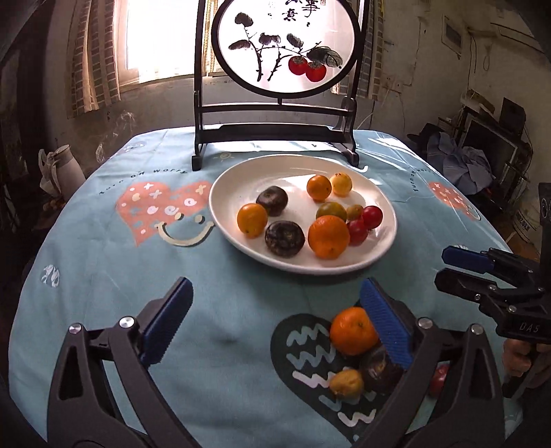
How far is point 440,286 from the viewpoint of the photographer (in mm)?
117

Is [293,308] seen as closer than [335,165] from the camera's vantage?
Yes

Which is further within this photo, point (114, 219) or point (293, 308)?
point (114, 219)

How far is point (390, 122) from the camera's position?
1.063m

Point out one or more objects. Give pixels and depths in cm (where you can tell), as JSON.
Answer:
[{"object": "dark fruit", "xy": [381, 370], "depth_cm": 11.0}, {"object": "yellow fruit", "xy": [347, 383], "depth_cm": 11.8}, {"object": "white jug", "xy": [62, 165]}, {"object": "light blue printed cloth", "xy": [121, 276], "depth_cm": 18.0}, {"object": "white plate", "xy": [241, 238]}, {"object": "round painted screen", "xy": [286, 45], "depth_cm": 31.7}]

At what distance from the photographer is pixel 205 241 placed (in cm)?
24.3

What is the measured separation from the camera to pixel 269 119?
100.6cm

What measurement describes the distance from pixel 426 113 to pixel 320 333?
5.054 feet

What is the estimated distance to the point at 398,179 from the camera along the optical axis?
40.1cm

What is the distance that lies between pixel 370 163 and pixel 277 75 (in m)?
0.284

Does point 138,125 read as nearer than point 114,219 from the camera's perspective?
No

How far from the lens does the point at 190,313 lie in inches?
6.71

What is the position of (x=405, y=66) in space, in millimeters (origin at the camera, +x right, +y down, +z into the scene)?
(782, -920, 848)

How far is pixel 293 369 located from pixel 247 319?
62mm

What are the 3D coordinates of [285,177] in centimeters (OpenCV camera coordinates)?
(1.7, -7.0, 35.9)

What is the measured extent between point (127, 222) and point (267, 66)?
381 mm

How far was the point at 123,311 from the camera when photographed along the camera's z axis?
0.504ft

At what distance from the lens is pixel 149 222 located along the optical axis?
24.6cm
